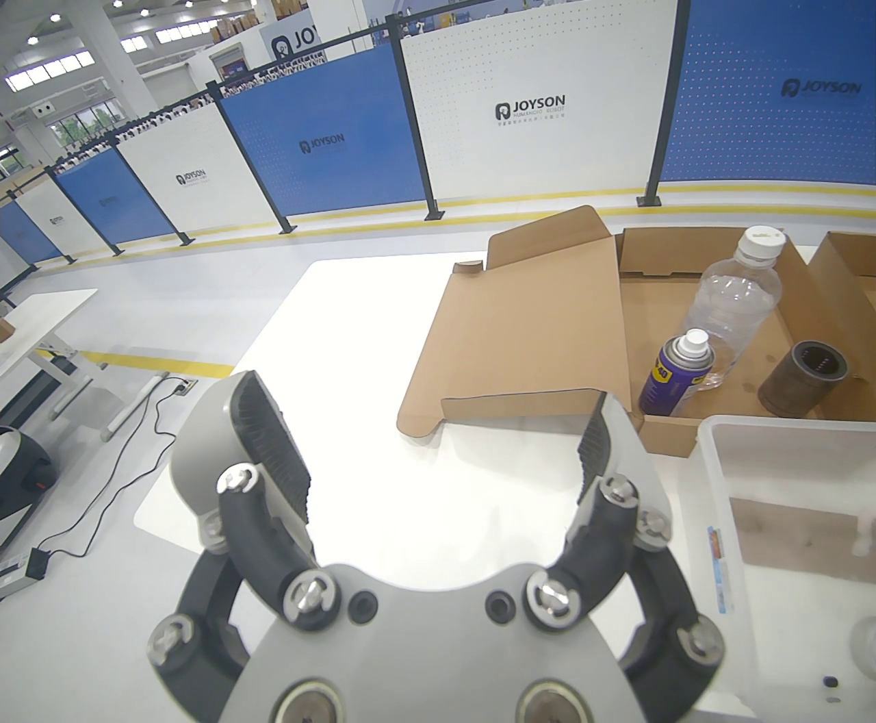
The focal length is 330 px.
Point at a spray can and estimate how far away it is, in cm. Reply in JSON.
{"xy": [686, 357], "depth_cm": 28.5}
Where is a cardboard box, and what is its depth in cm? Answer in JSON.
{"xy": [570, 309], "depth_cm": 41.9}
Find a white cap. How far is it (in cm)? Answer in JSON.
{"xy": [762, 242], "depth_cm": 23.9}
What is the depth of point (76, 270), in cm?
407.6
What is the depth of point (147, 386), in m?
1.878
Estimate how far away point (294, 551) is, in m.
0.072
